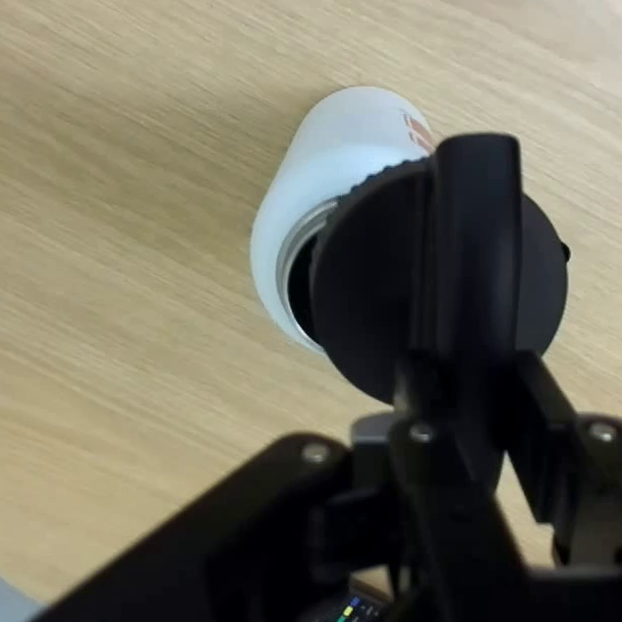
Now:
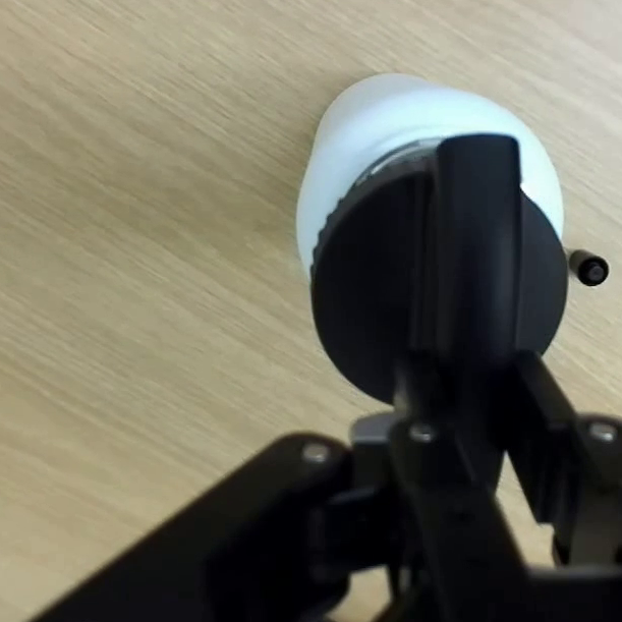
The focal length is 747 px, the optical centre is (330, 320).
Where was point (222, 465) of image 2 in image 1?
[236, 443]
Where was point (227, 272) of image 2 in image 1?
[225, 274]
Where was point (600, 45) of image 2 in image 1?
[550, 45]
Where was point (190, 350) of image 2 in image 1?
[199, 345]
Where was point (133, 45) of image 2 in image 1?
[123, 78]
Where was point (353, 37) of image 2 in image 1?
[320, 55]
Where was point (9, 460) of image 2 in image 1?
[50, 448]
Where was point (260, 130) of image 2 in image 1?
[243, 146]
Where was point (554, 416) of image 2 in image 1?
on the gripper
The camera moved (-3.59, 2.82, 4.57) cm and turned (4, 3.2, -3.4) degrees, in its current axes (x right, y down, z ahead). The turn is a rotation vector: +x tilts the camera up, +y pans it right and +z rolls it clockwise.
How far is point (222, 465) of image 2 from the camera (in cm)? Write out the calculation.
Same point in image 1: (236, 443)
Lens distortion: small
With the camera's turn undone = (236, 443) rotated by (-4, -3.2, 3.4) degrees = (183, 491)
Disparity in x = 183 - 222 = -39 px
Pixels from centre = 183 - 330 = -147 px
Depth = (focal length * move right - pixels from centre * move ahead) / disparity = (747 * (-3.59) - (-147) * 4.57) / (-39) = (-2681.73 - (-671.79)) / (-39) = -2009.94 / (-39) = 51.5 cm
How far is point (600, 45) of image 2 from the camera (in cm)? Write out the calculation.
Same point in image 1: (550, 45)
Lens distortion: small
With the camera's turn undone = (550, 45) rotated by (-4, -3.2, 3.4) degrees = (515, 118)
Disparity in x = 515 - 600 = -85 px
Pixels from centre = 515 - 330 = 185 px
Depth = (focal length * move right - pixels from centre * move ahead) / disparity = (747 * (-3.59) - 185 * 4.57) / (-85) = (-2681.73 - 845.45) / (-85) = -3527.18 / (-85) = 41.5 cm
